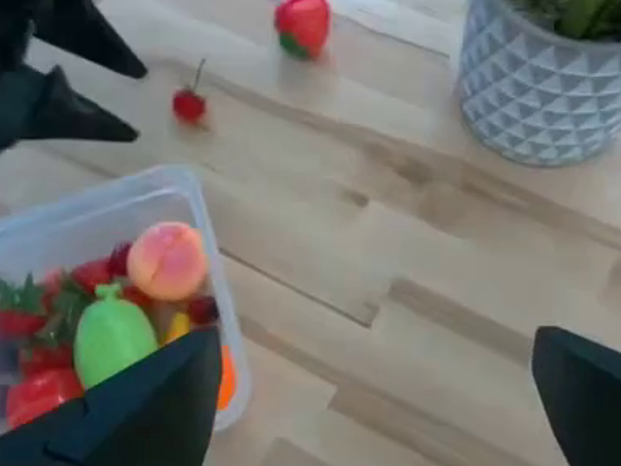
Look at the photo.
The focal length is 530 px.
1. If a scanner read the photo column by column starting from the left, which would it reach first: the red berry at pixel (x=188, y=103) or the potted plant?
the red berry
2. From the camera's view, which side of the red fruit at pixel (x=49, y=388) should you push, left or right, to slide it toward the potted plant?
left
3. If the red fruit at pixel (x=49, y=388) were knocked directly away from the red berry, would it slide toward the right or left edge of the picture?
left
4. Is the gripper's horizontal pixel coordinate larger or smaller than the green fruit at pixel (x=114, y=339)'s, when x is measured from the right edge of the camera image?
smaller
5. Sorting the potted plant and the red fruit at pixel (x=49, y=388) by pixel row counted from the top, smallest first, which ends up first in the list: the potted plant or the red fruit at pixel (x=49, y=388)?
the potted plant
